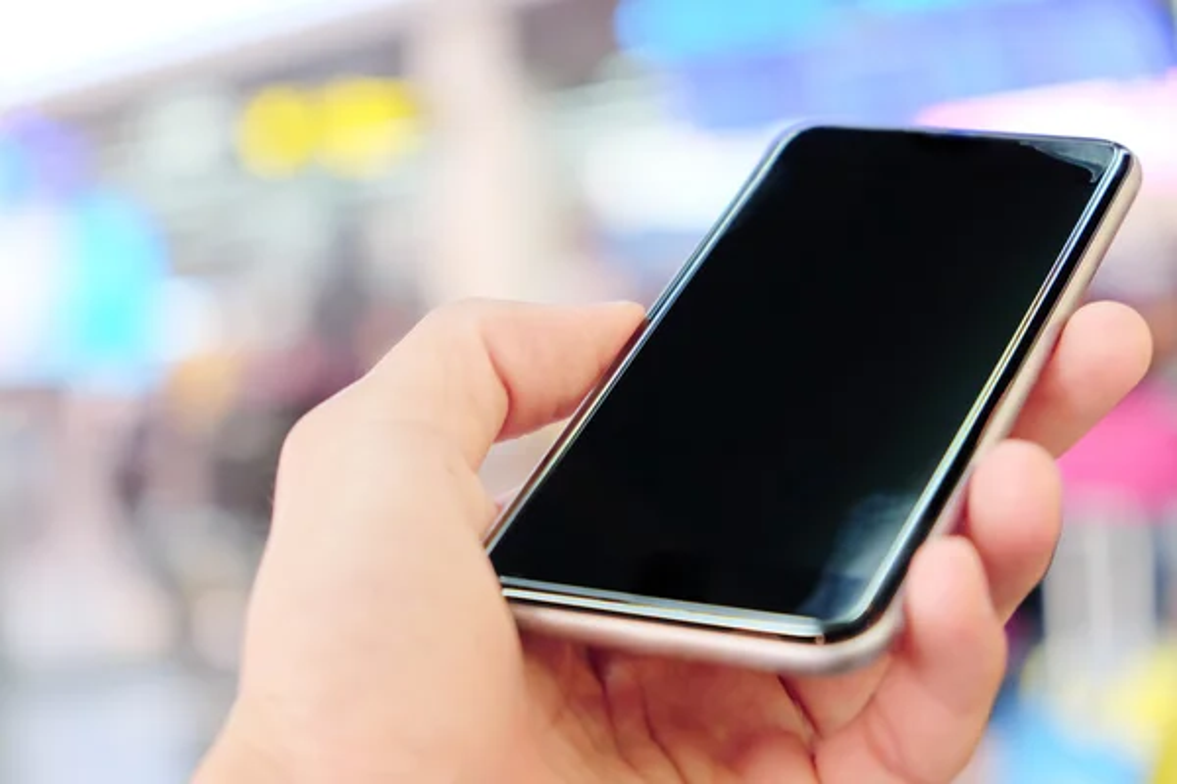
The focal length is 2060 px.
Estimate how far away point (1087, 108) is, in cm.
54.9
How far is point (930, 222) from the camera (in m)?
0.407
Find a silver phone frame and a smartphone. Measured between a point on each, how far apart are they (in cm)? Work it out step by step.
Silver phone frame: pixel (764, 636), depth ≈ 34.6 cm
Smartphone: pixel (811, 396), depth ≈ 38.7 cm
Difference in the image plane ≈ 4.2 cm
Depth difference = 38.7 - 34.6 = 4.1 cm
Distance = sqrt(difference in the image plane^2 + depth difference^2) = sqrt(4.2^2 + 4.1^2) = 5.9 cm
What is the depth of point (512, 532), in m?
0.382
